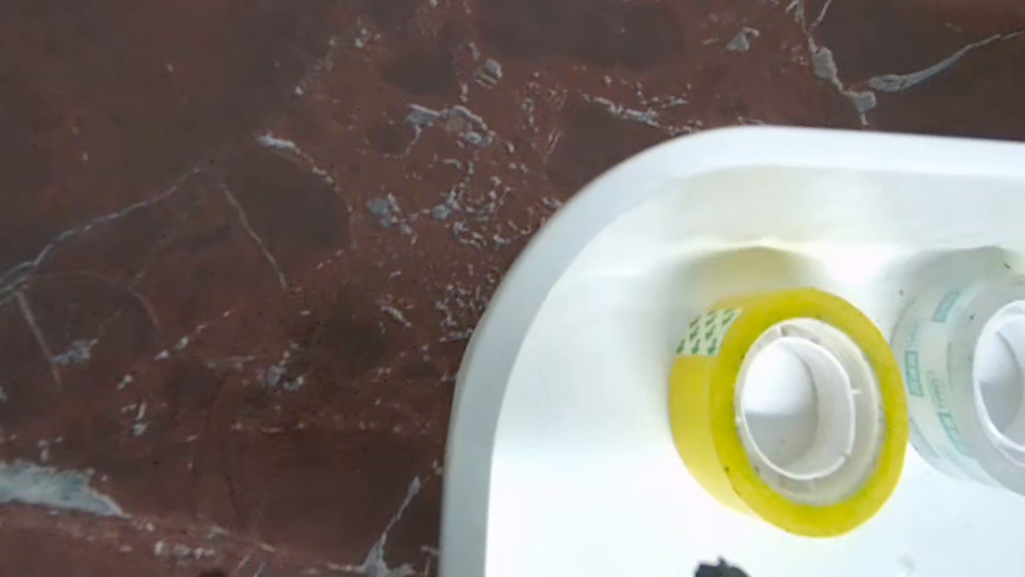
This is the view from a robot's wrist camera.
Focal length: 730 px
Input: What's the grasp width for the roll seen at (789, 408) (millimeters)? Answer in JSON.
Output: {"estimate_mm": 51}
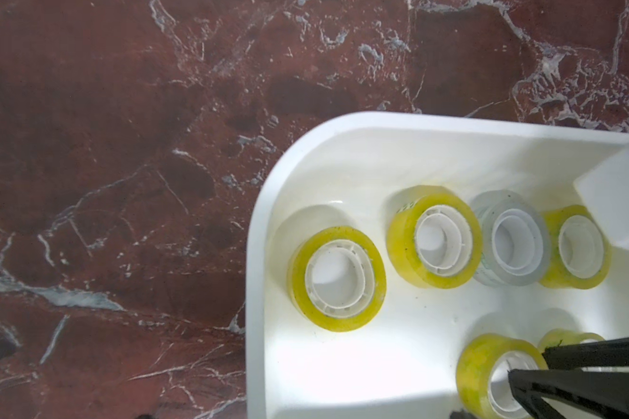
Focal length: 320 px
Input: What's the grasp width for the yellow-tinted roll seen at (442, 267) (millimeters)? Answer in JSON.
Output: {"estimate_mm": 52}
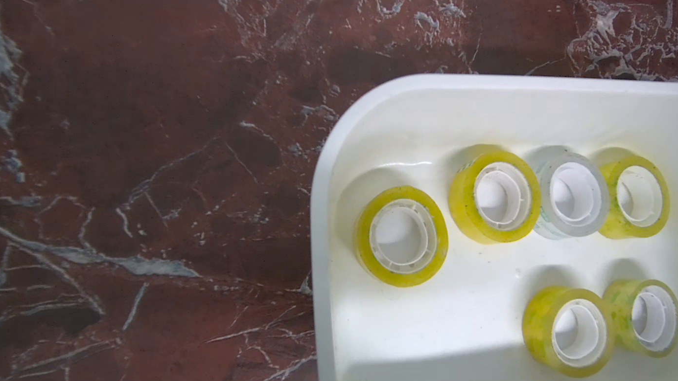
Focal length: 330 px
Input: What's the grasp width for the yellow tape roll seen at (568, 332) (millimeters)? Answer in JSON.
Output: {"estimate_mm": 51}
